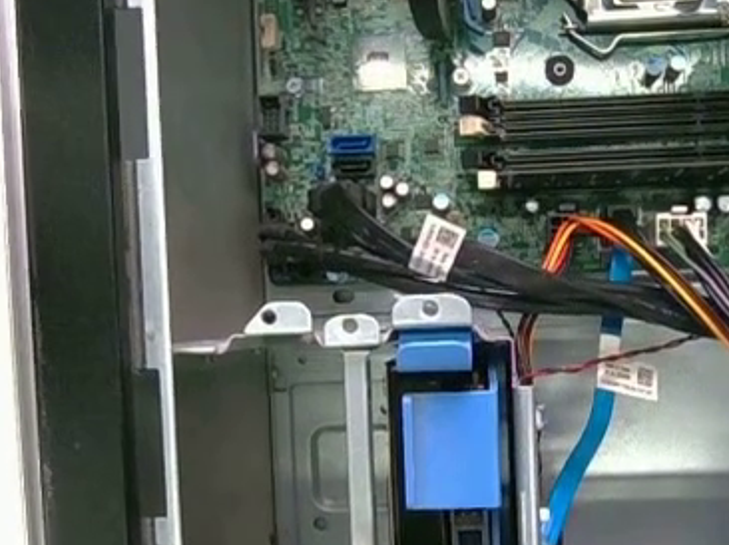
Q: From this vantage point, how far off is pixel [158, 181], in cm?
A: 17.6
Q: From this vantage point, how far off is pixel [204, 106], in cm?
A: 26.9
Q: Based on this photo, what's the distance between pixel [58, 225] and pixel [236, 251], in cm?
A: 12.1
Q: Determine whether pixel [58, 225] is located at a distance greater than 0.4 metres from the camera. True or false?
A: False
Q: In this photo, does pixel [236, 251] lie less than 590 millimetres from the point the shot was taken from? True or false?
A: True
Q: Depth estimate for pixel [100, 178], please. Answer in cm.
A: 17.1
